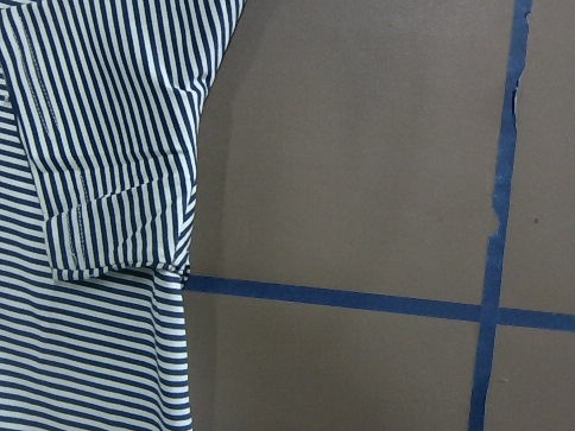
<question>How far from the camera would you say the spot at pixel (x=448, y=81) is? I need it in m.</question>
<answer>0.316</answer>
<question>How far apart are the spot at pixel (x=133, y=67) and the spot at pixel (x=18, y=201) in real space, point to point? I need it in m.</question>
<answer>0.103</answer>
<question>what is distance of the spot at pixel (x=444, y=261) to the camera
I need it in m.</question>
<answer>0.320</answer>
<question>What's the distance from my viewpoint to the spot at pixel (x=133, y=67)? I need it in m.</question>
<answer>0.308</answer>
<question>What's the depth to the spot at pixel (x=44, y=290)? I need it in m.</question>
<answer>0.324</answer>
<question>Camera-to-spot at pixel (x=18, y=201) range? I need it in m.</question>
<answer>0.324</answer>
